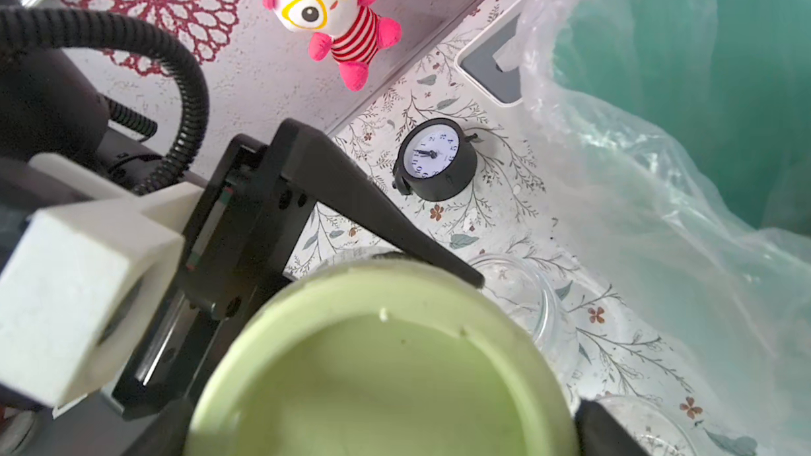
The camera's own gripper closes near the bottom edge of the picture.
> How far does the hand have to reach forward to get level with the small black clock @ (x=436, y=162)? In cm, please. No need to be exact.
Estimated 40 centimetres.
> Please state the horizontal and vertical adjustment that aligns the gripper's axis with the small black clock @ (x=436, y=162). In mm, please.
It's 55 millimetres to the right and 126 millimetres down.
